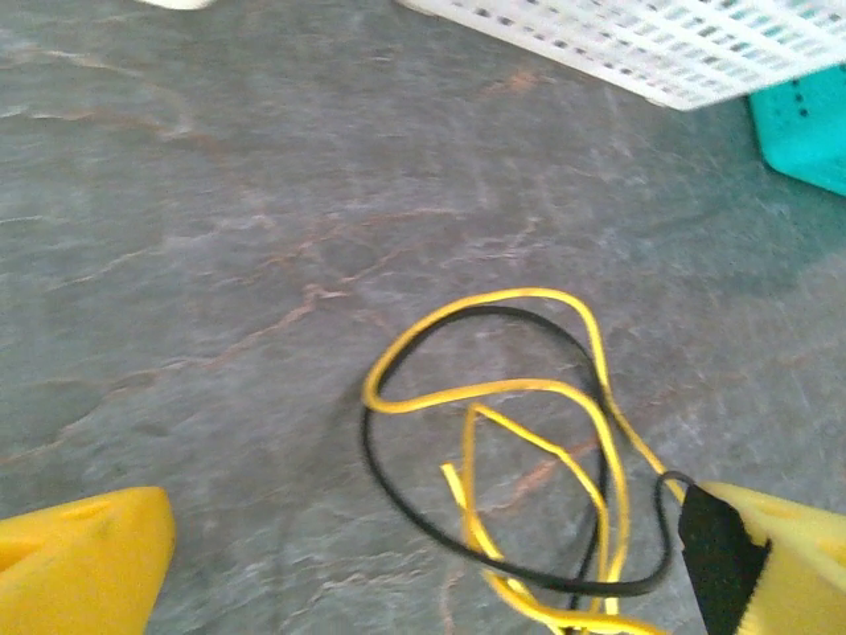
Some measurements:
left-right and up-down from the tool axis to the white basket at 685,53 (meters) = right 0.12, then up 0.08
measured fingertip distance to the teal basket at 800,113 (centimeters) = 35
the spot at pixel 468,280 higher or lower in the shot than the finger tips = higher
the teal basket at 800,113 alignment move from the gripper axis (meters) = right 0.22, then up 0.05
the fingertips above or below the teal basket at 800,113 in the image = below
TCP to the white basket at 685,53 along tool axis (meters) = 0.19
